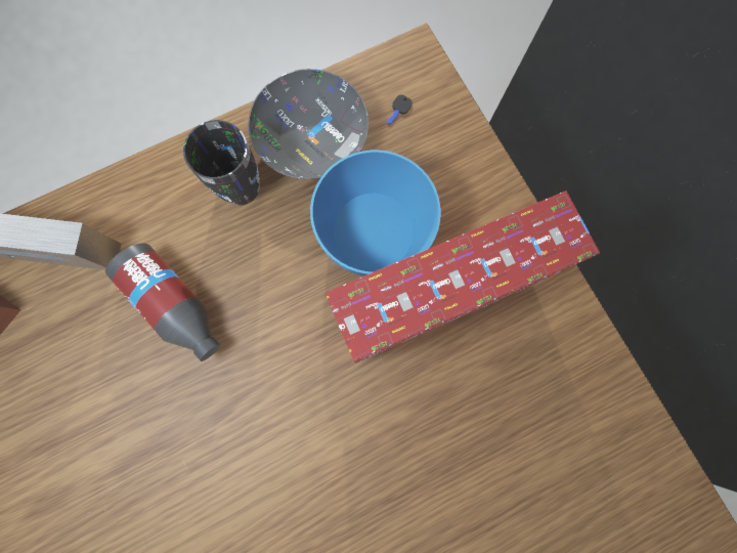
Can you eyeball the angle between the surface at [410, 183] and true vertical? 14 degrees
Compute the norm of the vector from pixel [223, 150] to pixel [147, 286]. 198 mm
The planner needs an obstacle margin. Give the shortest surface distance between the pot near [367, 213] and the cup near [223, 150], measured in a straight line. 83 mm
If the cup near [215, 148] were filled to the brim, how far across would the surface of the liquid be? 69 mm
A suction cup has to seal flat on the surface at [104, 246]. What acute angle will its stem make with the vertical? 90 degrees
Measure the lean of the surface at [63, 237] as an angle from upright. 90 degrees
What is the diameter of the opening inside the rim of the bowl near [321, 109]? 156 mm
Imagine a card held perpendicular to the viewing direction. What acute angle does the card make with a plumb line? 79 degrees
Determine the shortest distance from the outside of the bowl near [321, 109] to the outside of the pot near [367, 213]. 10 mm
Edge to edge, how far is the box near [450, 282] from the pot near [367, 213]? 7 mm
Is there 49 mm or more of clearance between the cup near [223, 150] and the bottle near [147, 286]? yes
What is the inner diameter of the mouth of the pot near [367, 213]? 149 mm
